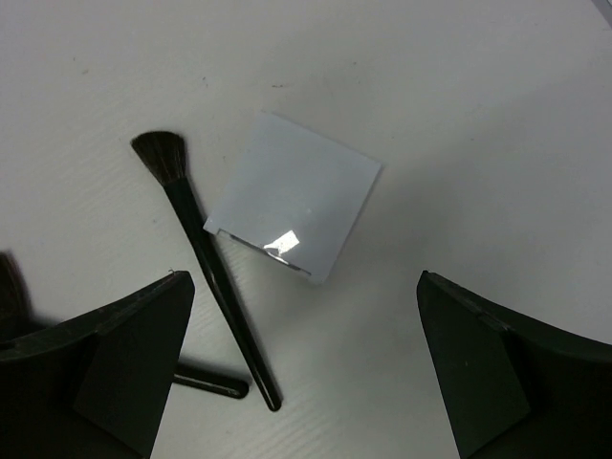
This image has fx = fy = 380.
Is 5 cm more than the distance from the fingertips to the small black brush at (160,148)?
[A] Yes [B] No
[B] No
